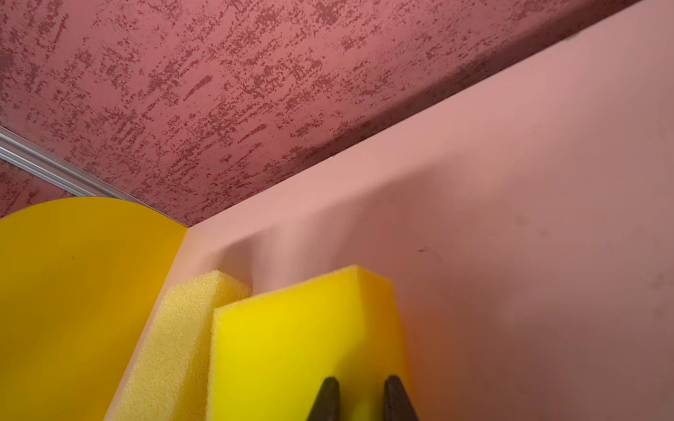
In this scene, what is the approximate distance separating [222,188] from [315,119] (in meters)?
0.253

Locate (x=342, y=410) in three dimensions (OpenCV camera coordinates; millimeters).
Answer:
(2, 51, 86)

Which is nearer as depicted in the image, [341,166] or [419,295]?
[419,295]

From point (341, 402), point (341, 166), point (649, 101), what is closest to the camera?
point (341, 402)

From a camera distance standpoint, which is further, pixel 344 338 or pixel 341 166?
pixel 341 166

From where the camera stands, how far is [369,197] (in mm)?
185

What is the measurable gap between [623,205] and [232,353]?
0.142 metres

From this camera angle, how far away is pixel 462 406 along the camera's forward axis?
103 millimetres

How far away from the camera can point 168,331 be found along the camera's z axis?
0.681 ft

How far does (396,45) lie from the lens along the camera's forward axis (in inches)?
13.74

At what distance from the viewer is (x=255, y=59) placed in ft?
1.265

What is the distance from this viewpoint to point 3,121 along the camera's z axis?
0.542m

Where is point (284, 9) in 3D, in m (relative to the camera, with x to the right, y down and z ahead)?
(-0.052, -0.194, 0.336)

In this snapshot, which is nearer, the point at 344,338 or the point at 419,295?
the point at 344,338

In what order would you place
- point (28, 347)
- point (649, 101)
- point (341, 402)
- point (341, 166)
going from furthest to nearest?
point (28, 347) → point (341, 166) → point (649, 101) → point (341, 402)

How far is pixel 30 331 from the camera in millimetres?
252

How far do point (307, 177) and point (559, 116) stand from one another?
6.41 inches

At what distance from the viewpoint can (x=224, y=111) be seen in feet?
1.496

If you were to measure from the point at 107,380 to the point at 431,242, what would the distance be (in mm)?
293

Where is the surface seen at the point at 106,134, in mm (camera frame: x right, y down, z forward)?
(-361, -112, 530)

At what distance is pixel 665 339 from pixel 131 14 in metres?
0.481

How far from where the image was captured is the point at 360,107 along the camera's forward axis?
1.372 feet

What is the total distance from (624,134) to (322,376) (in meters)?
0.129
